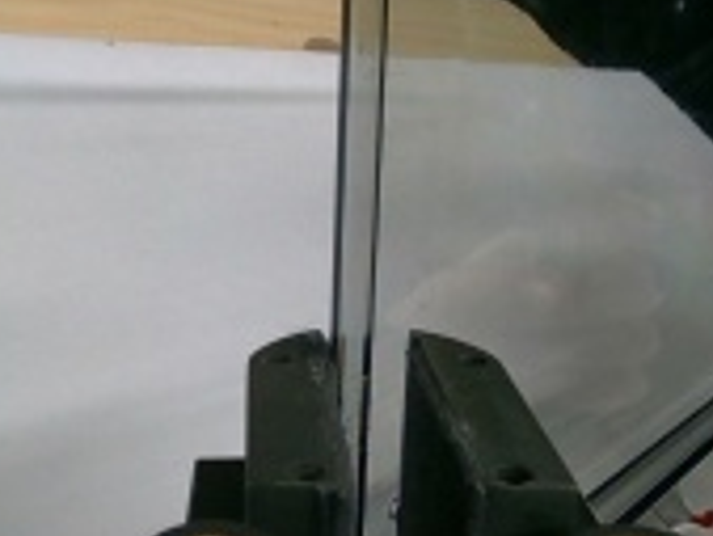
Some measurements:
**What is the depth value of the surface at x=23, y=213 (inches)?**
about 7.7 inches

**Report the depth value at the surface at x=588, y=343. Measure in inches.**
about 7.5 inches

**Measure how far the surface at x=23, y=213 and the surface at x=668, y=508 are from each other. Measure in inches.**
about 7.4 inches

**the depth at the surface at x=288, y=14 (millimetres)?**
about 406 millimetres

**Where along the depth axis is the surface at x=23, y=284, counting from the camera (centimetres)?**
about 18.1 centimetres

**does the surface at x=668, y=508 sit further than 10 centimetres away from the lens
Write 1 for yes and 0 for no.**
1

